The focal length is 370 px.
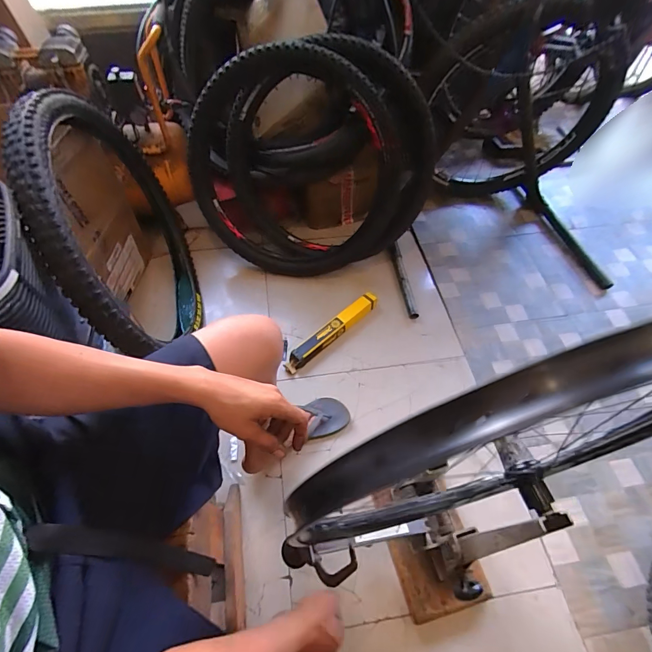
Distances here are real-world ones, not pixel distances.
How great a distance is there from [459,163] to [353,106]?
0.806 meters

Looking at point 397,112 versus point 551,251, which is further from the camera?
point 551,251

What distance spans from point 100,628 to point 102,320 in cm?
53.3

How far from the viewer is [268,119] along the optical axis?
3.918 feet

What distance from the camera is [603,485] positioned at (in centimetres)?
94.4

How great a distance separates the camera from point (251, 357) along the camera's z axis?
1.820 ft

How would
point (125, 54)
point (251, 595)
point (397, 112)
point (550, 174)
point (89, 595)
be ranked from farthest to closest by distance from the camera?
point (550, 174) → point (125, 54) → point (397, 112) → point (251, 595) → point (89, 595)

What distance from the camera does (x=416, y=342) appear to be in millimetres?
1177

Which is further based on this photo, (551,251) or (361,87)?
(551,251)

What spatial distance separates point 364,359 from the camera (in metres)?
1.142

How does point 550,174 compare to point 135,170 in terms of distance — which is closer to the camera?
point 135,170

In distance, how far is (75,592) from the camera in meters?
0.354

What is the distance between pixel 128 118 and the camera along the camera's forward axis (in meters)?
1.204

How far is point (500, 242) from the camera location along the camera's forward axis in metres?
1.463

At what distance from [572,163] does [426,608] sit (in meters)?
1.770

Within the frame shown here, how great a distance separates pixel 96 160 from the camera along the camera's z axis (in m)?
1.080

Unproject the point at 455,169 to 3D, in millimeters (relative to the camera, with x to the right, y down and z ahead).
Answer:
(590, -716, 1701)

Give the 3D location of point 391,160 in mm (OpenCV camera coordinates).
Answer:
(218, -551, 1241)

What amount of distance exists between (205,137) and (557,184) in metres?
1.431

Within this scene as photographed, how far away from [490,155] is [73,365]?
1.872 metres

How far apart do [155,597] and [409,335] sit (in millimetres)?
949

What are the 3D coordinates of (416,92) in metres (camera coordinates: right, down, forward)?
(0.253, -0.651, 1.044)

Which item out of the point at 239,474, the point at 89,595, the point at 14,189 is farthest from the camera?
the point at 239,474
